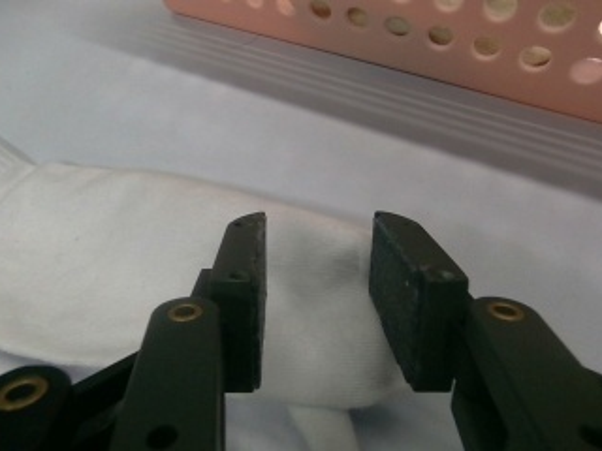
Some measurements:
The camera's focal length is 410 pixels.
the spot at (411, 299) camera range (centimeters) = 8
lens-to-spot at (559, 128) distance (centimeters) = 15
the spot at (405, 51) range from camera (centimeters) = 15
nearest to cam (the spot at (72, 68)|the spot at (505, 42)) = spot at (505, 42)
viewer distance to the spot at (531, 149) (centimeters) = 14
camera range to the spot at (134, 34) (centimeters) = 20
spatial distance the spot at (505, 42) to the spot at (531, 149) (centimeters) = 4
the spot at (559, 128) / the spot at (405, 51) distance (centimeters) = 6
